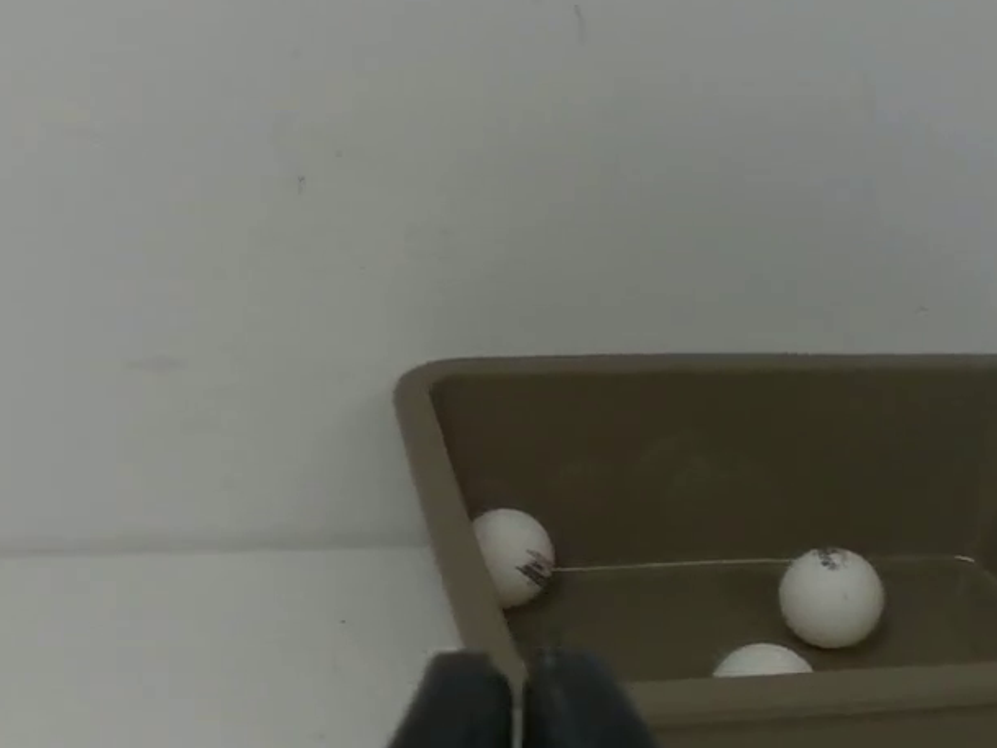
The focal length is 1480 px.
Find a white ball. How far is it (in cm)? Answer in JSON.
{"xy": [829, 581], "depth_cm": 56.6}
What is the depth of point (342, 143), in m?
0.545
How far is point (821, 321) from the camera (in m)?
0.620
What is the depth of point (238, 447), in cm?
59.5
